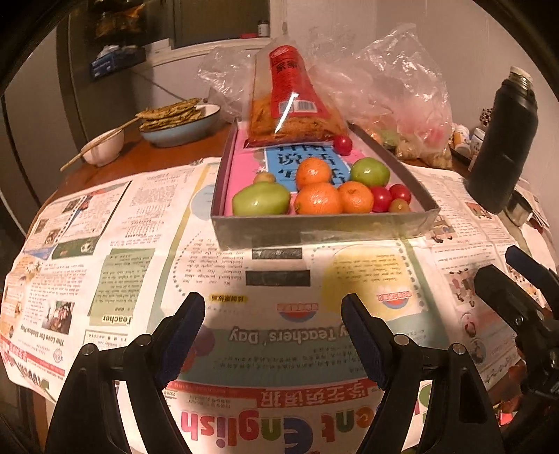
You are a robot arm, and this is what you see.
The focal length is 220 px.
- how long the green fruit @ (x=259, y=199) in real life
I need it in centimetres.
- I'd say 4.9 cm.
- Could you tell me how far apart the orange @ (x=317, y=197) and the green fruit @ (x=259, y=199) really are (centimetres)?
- My estimate is 4.8 cm.
